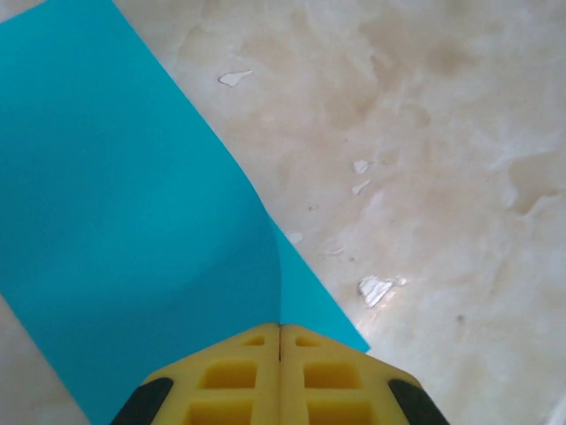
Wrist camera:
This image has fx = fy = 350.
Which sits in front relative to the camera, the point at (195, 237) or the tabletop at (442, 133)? point at (195, 237)
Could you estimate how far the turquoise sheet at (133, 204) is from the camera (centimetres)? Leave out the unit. 13.8
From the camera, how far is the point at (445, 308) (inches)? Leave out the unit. 6.3
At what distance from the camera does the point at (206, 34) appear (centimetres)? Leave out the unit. 16.2
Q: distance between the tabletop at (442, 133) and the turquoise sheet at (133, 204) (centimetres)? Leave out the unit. 15.3
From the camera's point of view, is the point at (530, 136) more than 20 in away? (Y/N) N.
